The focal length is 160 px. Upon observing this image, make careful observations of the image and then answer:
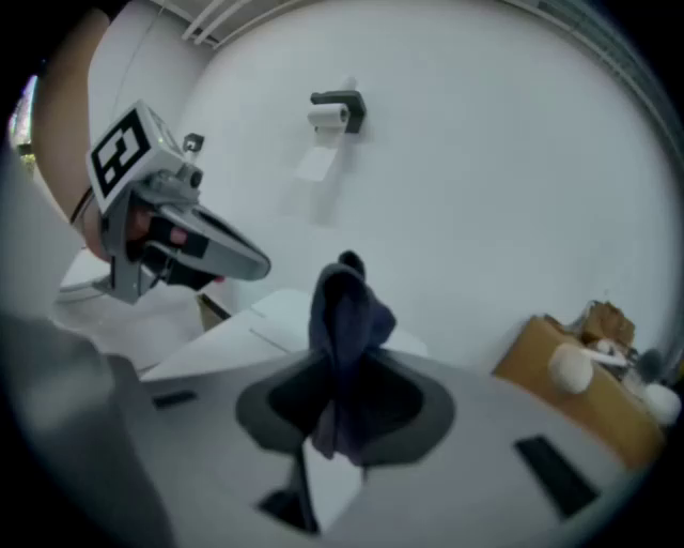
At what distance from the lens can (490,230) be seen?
1.174ft

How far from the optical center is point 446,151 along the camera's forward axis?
359 millimetres

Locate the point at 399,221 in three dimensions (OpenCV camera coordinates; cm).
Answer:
(15.8, -14.4, 44.1)

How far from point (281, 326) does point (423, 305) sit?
0.396 meters

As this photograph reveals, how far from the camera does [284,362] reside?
0.255 feet

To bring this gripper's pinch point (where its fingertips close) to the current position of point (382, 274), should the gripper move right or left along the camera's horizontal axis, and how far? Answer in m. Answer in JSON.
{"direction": "right", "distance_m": 0.121}

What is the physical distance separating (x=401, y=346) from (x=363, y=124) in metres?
0.647

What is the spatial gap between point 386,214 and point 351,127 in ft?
1.021

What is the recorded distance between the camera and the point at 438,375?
0.060m

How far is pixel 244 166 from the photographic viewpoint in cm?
58.8

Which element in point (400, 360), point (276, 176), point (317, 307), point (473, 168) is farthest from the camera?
point (276, 176)

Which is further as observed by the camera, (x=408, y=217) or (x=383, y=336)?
(x=408, y=217)

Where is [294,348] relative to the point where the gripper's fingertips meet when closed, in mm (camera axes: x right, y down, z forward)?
(-78, 78, 146)

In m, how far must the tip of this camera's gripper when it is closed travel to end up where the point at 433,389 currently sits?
0.070

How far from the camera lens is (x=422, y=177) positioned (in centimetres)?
39.7

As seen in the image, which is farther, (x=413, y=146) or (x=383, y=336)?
(x=413, y=146)

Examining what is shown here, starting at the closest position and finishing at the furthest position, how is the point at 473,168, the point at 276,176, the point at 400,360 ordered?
1. the point at 400,360
2. the point at 473,168
3. the point at 276,176

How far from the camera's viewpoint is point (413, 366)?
0.072 metres

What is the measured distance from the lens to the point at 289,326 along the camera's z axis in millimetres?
297

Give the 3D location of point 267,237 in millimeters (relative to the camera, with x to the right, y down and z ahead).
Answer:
(-306, -136, 601)

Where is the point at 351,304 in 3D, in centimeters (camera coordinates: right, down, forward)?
(0.5, 2.3, 10.8)

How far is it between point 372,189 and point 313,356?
47.6cm

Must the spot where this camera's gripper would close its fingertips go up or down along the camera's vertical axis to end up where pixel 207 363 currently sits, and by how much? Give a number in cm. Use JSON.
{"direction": "down", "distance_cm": 7.8}

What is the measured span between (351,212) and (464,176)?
0.355 m

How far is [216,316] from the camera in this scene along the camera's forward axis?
2.653ft

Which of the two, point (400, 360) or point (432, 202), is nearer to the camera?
point (400, 360)

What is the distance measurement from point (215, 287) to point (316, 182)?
82.2 centimetres
